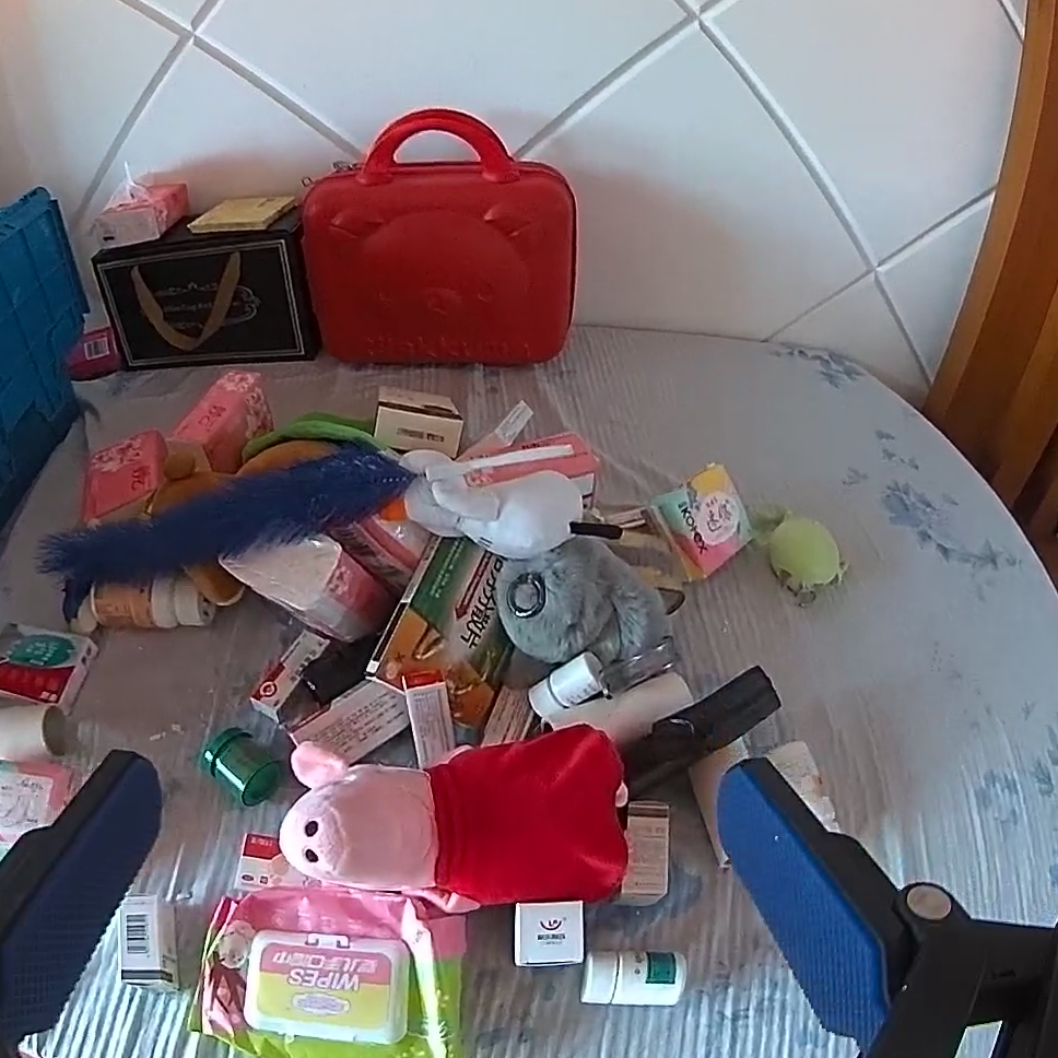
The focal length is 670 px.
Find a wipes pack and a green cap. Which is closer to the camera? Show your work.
Wipes pack: pixel (337, 975), depth ≈ 33.0 cm
Green cap: pixel (238, 764), depth ≈ 42.4 cm
Compare the depths: 33.0 < 42.4
Closer: wipes pack
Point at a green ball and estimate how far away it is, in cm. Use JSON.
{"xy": [807, 554], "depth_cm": 52.4}
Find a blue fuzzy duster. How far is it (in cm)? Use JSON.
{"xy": [238, 516], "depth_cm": 43.6}
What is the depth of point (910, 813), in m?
0.39
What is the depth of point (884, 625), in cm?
50.9
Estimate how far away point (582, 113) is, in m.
0.66
